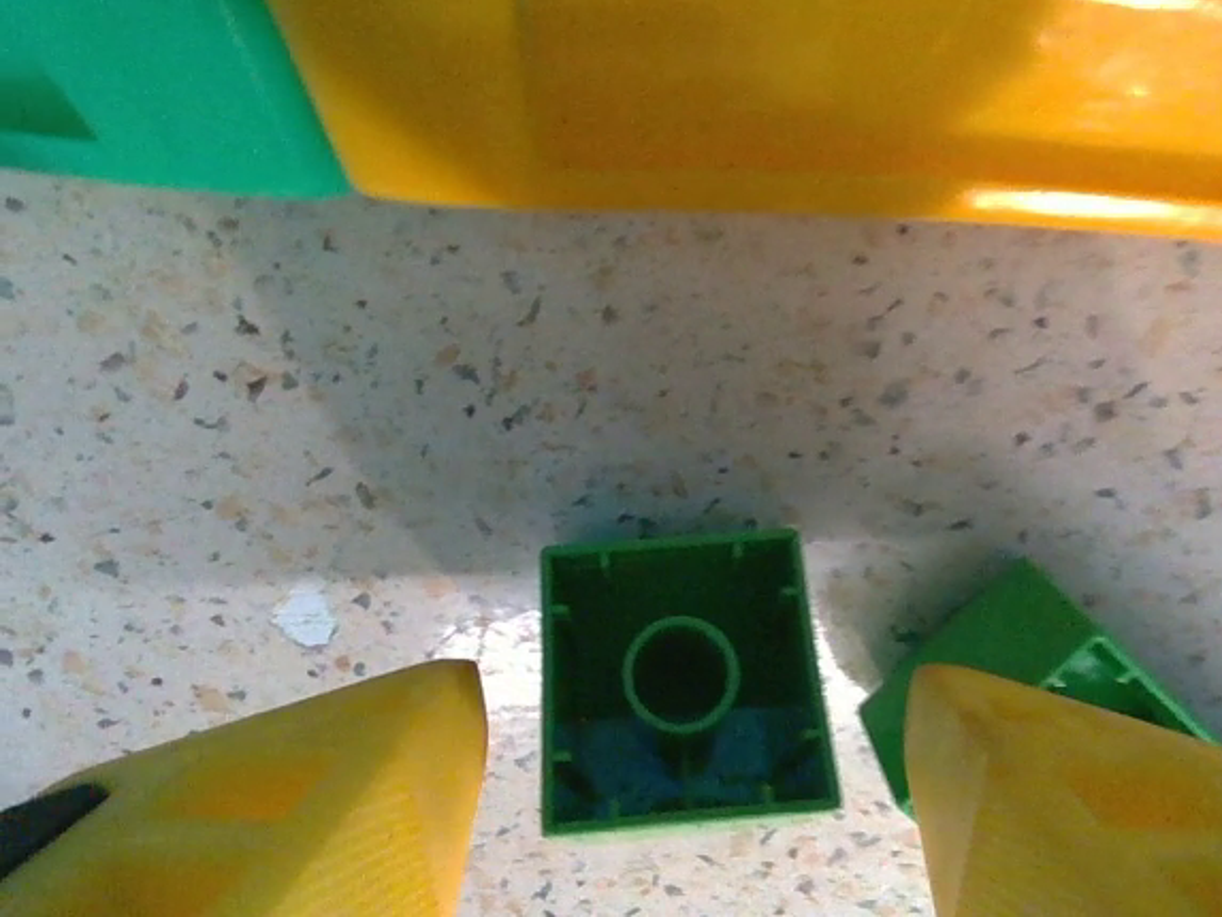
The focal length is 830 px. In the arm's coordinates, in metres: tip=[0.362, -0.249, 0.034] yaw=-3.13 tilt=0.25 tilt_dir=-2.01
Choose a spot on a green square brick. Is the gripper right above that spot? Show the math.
Green square brick: pixel (683, 683)
Going straight down, the gripper lands at: (693, 708)
Offset right in the image: about -0.001 m
Offset up in the image: about 0.000 m
Image right, in the arm's axes = (cos(yaw), sin(yaw)) = (cos(-3.13), sin(-3.13)) = (-1.000, -0.012)
Image up, in the arm's axes = (-sin(yaw), cos(yaw)) = (0.012, -1.000)
Move = offset right * image right + offset up * image up = -0.001 * (-1.000, -0.012) + 0.000 * (0.012, -1.000) = (0.001, 0.000) m
New position = tip + move = (0.362, -0.249) + (0.001, 0.000) = (0.363, -0.249) m
Distance to move = sqrt(0.001^2 + 0.000^2) = 0.001 m
Lined up (within 0.02 m)? 0.001 < 0.02, so yes
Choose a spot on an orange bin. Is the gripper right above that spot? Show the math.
Orange bin: pixel (854, 65)
Going straight down, the gripper lands at: (693, 708)
Offset right in the image: about 0.010 m
Offset up in the image: about 0.065 m
Image right, in the arm's axes = (cos(yaw), sin(yaw)) = (cos(-3.13), sin(-3.13)) = (-1.000, -0.012)
Image up, in the arm's axes = (-sin(yaw), cos(yaw)) = (0.012, -1.000)
Move = offset right * image right + offset up * image up = 0.010 * (-1.000, -0.012) + 0.065 * (0.012, -1.000) = (-0.009, -0.065) m
New position = tip + move = (0.362, -0.249) + (-0.009, -0.065) = (0.353, -0.314) m
Distance to move = sqrt((-0.009)^2 + (-0.065)^2) = 0.066 m
Lined up (within 0.02 m)? 0.066 >= 0.02, so no
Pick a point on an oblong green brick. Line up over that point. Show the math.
Oblong green brick: pixel (1014, 651)
Going straight down, the gripper lands at: (693, 708)
Offset right in the image: about 0.040 m
Offset up in the image: about 0.003 m
Image right, in the arm's axes = (cos(yaw), sin(yaw)) = (cos(-3.13), sin(-3.13)) = (-1.000, -0.012)
Image up, in the arm's axes = (-sin(yaw), cos(yaw)) = (0.012, -1.000)
Move = offset right * image right + offset up * image up = 0.040 * (-1.000, -0.012) + 0.003 * (0.012, -1.000) = (-0.040, -0.003) m
New position = tip + move = (0.362, -0.249) + (-0.040, -0.003) = (0.322, -0.252) m
Distance to move = sqrt((-0.040)^2 + (-0.003)^2) = 0.040 m
Lined up before moving (within 0.02 m)? 0.040 >= 0.02, so no
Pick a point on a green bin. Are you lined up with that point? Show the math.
Green bin: pixel (118, 65)
Going straight down, the gripper lands at: (693, 708)
Offset right in the image: about -0.041 m
Offset up in the image: about 0.065 m
Image right, in the arm's axes = (cos(yaw), sin(yaw)) = (cos(-3.13), sin(-3.13)) = (-1.000, -0.012)
Image up, in the arm's axes = (-sin(yaw), cos(yaw)) = (0.012, -1.000)
Move = offset right * image right + offset up * image up = -0.041 * (-1.000, -0.012) + 0.065 * (0.012, -1.000) = (0.042, -0.065) m
New position = tip + move = (0.362, -0.249) + (0.042, -0.065) = (0.404, -0.314) m
Distance to move = sqrt(0.042^2 + (-0.065)^2) = 0.077 m
Lined up (within 0.02 m)? 0.077 >= 0.02, so no
